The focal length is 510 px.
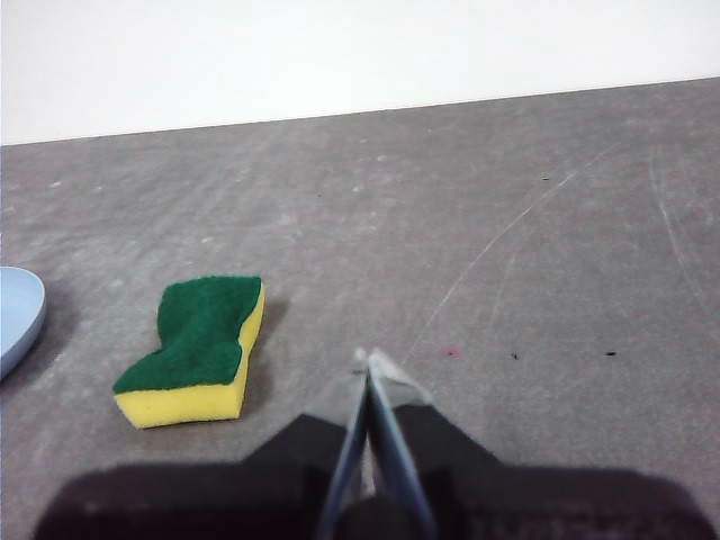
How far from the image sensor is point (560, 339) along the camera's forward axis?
0.30 metres

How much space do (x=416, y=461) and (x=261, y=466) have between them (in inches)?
1.20

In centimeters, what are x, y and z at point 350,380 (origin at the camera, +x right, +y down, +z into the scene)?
(-0.4, 2.5, 11.2)

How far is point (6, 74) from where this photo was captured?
31.51 inches

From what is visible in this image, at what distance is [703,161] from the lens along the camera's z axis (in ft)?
1.57

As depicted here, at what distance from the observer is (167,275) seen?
43.1cm

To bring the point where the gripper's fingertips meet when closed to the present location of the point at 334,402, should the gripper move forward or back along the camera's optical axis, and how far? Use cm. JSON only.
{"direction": "back", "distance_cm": 2.2}

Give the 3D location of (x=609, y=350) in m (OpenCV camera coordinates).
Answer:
(0.138, 0.047, 0.292)

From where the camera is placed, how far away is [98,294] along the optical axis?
41.8 cm

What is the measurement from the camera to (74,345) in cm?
36.3

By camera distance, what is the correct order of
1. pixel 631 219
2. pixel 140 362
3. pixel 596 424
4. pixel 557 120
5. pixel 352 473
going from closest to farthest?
pixel 352 473, pixel 596 424, pixel 140 362, pixel 631 219, pixel 557 120

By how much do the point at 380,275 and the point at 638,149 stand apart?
12.68 inches

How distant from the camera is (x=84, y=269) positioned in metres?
0.46

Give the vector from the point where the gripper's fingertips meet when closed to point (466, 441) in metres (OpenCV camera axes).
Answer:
(0.016, 0.000, -0.035)

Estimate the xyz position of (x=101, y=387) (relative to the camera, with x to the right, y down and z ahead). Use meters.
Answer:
(-0.168, 0.075, 0.321)

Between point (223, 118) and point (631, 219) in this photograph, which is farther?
point (223, 118)

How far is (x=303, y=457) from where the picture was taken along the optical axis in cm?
8.1

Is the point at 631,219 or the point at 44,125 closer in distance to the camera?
the point at 631,219

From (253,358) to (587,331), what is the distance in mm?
208

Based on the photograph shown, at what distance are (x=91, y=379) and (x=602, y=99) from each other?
0.66 m

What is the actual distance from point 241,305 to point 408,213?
0.20 m

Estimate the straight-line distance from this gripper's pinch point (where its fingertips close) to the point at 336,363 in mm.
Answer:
192

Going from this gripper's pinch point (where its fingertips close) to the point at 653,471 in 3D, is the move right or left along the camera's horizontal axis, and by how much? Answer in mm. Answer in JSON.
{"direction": "right", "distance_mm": 126}

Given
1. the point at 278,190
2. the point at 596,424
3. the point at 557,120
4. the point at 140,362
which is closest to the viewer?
the point at 596,424

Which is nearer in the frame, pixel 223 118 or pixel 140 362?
pixel 140 362

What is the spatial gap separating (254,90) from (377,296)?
53.1 centimetres

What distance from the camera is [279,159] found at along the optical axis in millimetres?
637
